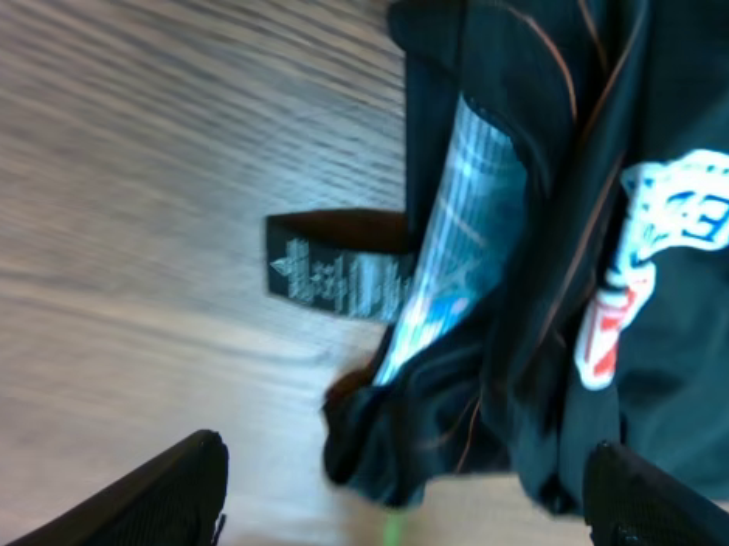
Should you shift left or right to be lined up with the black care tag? Easy: left.
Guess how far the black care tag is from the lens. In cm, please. Depth: 15 cm.
